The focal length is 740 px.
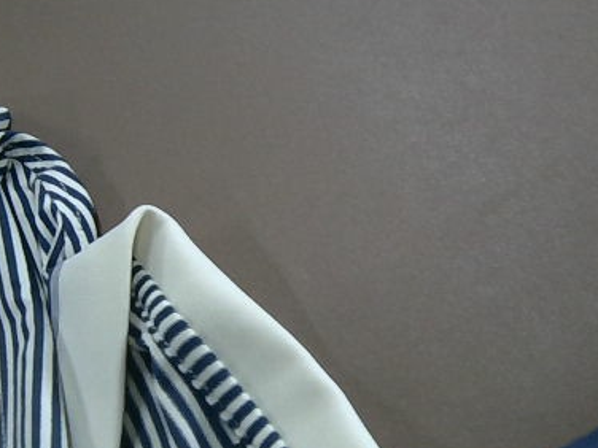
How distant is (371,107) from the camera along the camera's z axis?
262mm

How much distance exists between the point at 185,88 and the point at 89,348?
11.8 centimetres

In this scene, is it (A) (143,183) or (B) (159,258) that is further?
(A) (143,183)

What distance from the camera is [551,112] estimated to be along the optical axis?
9.26 inches

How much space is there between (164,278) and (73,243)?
4.8 cm

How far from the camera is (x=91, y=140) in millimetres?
303

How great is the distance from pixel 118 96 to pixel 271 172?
0.087 metres

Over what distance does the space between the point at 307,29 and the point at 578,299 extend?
151 mm

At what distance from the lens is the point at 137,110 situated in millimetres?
303

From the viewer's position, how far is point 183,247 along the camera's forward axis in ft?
0.767

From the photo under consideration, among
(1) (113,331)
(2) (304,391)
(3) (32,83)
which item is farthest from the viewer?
(3) (32,83)

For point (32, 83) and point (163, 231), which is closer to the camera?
point (163, 231)

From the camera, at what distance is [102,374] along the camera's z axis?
22.4cm

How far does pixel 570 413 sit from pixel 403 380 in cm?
4.6

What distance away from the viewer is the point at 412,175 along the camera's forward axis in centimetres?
24.2

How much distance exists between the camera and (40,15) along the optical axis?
356mm

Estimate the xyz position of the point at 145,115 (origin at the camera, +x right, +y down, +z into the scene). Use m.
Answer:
(-0.061, -0.043, 0.300)

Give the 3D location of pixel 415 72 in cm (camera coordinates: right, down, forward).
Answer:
(4.2, -5.4, 26.2)

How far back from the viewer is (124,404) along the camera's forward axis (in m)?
0.225

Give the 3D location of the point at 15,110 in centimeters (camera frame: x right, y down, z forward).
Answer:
(-12.3, -4.9, 32.9)

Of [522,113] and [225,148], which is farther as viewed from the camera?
[225,148]

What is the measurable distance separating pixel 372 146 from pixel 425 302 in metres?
0.062

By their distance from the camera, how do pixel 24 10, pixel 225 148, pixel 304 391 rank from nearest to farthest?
pixel 304 391 → pixel 225 148 → pixel 24 10
